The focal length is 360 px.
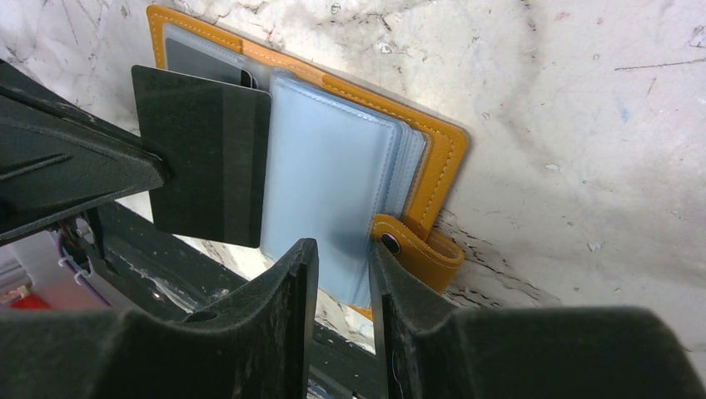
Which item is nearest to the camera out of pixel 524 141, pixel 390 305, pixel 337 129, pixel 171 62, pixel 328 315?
pixel 390 305

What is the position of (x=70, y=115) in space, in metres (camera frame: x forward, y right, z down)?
(0.147, -0.117, -0.035)

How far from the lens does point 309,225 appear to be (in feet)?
0.530

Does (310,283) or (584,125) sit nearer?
(584,125)

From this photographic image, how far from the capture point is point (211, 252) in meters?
0.242

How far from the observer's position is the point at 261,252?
0.210 meters

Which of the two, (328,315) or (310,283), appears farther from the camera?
(328,315)

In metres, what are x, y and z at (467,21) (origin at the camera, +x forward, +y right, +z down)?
(0.105, 0.033, -0.053)

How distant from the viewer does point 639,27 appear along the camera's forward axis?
86mm

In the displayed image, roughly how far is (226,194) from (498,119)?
12.3 centimetres

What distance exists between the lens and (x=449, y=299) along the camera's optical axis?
5.89 inches

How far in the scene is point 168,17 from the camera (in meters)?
0.163

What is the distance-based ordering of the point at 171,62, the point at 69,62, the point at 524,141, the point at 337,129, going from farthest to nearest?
the point at 69,62 > the point at 171,62 > the point at 337,129 > the point at 524,141

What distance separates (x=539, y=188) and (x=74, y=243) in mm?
459

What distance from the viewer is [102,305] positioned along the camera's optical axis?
1.408ft

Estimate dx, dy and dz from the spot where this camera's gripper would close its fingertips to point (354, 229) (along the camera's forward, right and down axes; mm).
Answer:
(-1, 5, -8)

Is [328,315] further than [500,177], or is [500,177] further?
[328,315]

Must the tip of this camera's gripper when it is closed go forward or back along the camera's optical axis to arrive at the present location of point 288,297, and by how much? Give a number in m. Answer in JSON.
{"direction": "back", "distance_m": 0.059}

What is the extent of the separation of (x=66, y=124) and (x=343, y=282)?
13.2 centimetres

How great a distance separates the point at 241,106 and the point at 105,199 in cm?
7.6

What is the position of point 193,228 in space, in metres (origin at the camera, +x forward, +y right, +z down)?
(0.182, -0.082, 0.013)

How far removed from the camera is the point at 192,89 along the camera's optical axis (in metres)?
0.145

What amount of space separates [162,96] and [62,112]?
0.041 m

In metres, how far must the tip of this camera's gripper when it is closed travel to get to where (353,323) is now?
0.062

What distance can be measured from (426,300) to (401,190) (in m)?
0.057

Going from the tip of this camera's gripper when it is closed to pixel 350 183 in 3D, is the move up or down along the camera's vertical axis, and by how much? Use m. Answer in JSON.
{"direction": "up", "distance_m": 0.026}

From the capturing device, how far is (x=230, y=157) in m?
0.160
